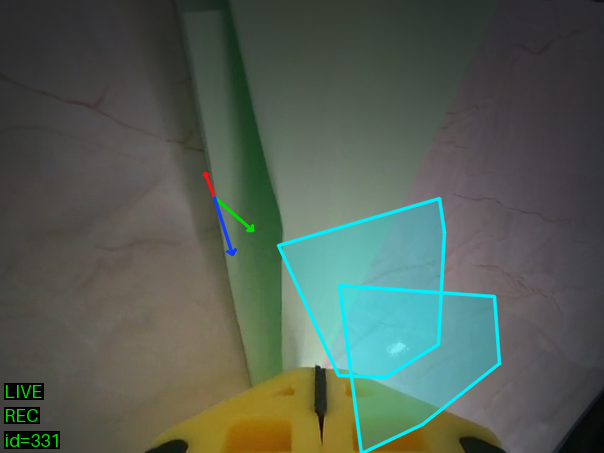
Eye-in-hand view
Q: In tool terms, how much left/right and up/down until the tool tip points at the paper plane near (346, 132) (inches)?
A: right: 0.2, up: 2.0
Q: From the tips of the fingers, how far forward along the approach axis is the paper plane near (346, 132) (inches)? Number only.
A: 1.2
